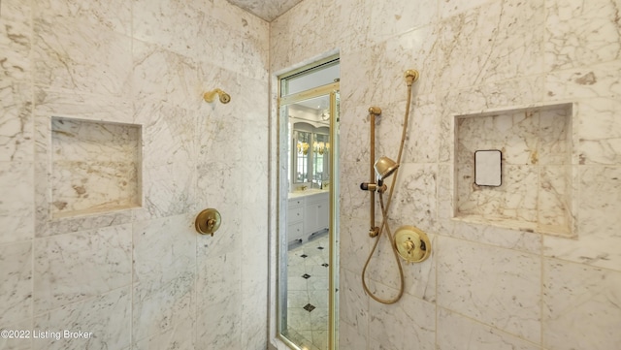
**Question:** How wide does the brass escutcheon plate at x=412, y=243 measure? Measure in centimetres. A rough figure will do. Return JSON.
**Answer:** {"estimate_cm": 18}

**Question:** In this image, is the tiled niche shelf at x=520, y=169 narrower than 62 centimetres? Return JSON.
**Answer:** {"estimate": true}

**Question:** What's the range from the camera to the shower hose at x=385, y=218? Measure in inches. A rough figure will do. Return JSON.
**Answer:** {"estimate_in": 50}

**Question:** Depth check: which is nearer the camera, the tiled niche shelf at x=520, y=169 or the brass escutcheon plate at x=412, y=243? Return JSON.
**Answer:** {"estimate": "tiled niche shelf"}

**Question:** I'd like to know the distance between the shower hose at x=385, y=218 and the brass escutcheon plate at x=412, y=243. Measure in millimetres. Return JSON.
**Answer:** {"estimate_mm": 157}

